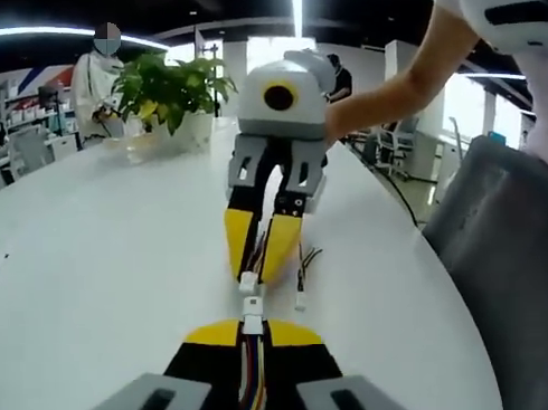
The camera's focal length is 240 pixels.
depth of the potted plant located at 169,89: 20.7 inches
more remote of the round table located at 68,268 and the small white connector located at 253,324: the round table
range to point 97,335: 5.0 inches
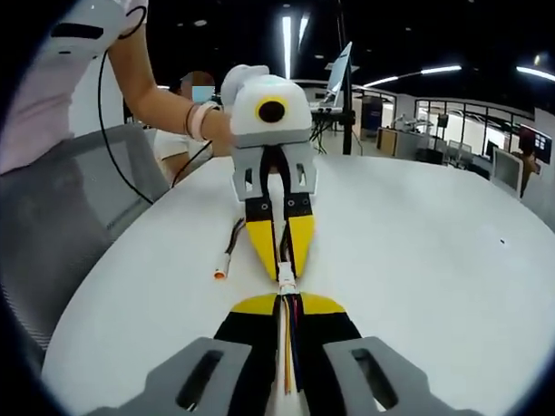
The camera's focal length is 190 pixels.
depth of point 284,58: 151.6 inches
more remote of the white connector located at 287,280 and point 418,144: point 418,144
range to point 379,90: 183.8 inches
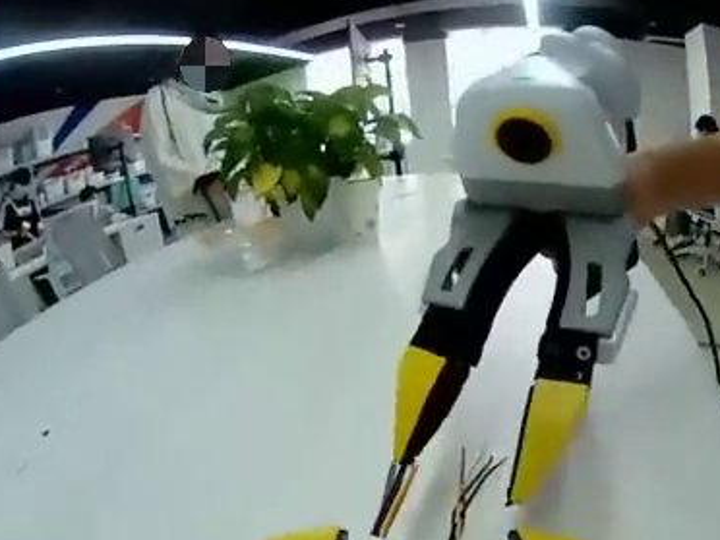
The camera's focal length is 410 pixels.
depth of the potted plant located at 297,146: 25.3 inches
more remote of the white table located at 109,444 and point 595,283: the white table located at 109,444
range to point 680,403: 8.6 inches
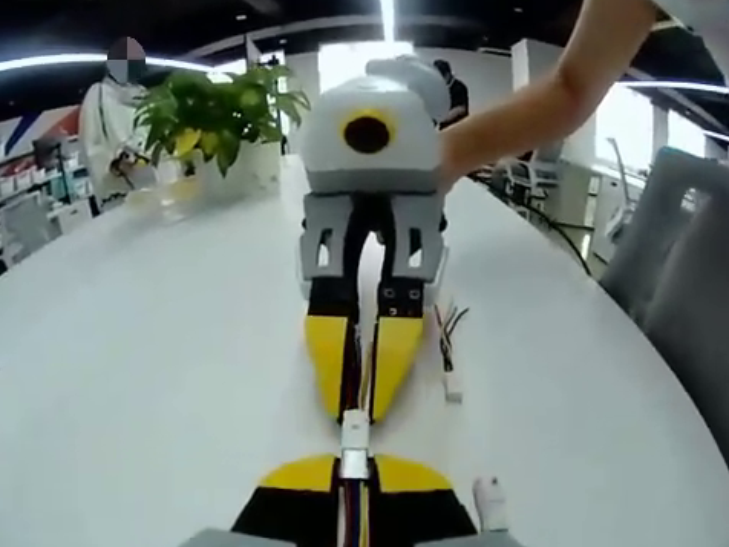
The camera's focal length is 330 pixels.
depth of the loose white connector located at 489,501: 3.9 inches
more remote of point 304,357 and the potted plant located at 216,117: the potted plant located at 216,117
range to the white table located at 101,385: 6.2 inches
